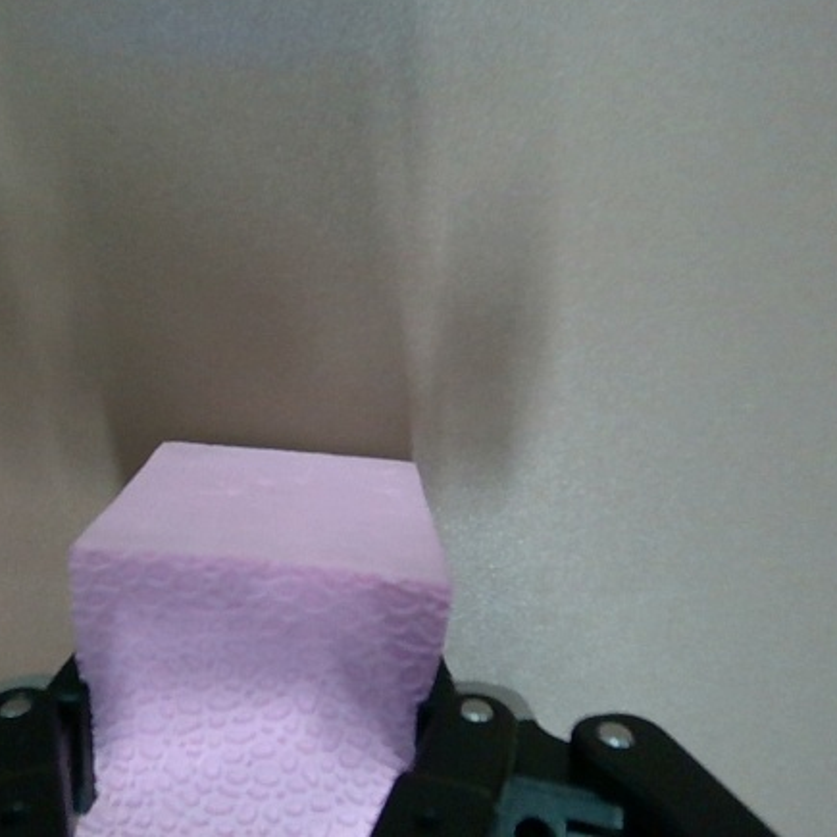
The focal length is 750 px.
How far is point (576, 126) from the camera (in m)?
0.155
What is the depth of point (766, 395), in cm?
16.5
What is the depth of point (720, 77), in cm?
15.0
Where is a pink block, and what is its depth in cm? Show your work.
Pixel: (262, 591)
Edge pixels: (77, 639), (441, 639)
Apparent size = 441 - 77 = 364 px
Actual size ~ 5.8 cm
Depth = focal length * actual size / apparent size = 750 * 5.8 / 364 = 12.0 cm
